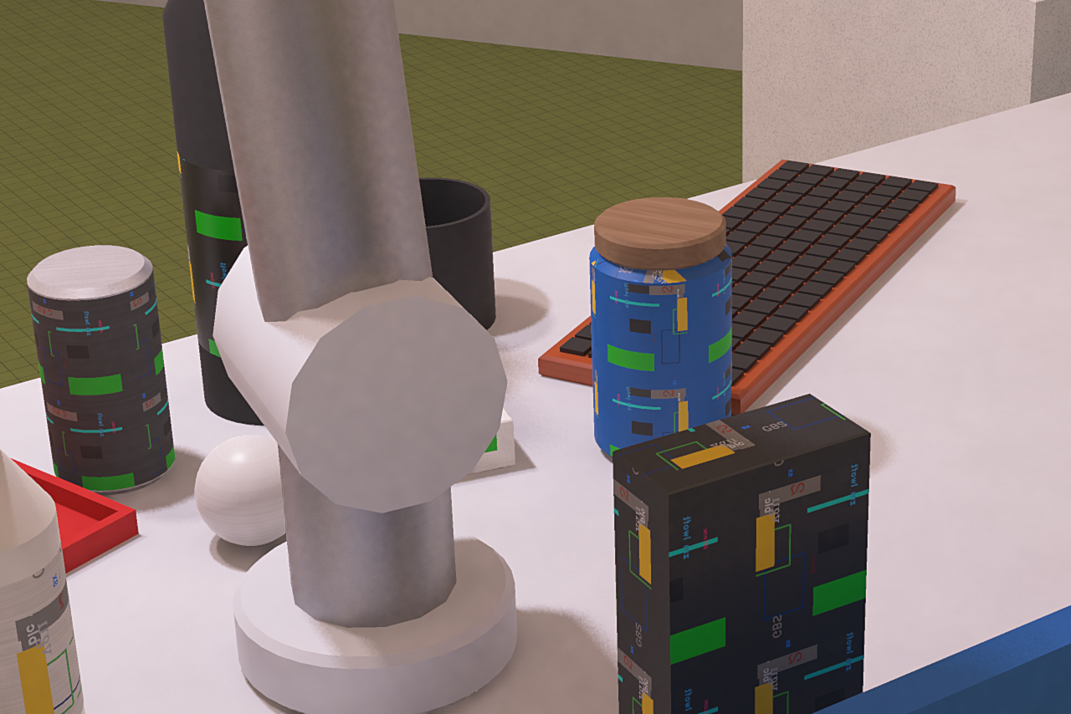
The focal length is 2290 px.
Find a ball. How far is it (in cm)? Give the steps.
Location: (242, 491)
Edges: (233, 438), (243, 544)
Size in the image = √((243 - 233)² + (544 - 438)²) = 106 px
Actual size ≈ 5.4 cm
Depth = focal length · actual size / size in the image = 2290 · 5.4 / 106 = 116.7 cm
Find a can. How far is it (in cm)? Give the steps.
Location: (102, 368)
Edges: (86, 247), (117, 493)
Size in the image = √((117 - 86)² + (493 - 247)²) = 248 px
Actual size ≈ 13.3 cm
Depth = focal length · actual size / size in the image = 2290 · 13.3 / 248 = 122.8 cm
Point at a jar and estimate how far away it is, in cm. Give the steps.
Location: (659, 320)
Edges: (592, 328), (730, 324)
Size in the image = √((730 - 592)² + (328 - 324)²) = 138 px
Actual size ≈ 7.4 cm
Depth = focal length · actual size / size in the image = 2290 · 7.4 / 138 = 122.8 cm
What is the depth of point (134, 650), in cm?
109.4
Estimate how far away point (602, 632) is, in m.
1.094
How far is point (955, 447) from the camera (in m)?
1.250
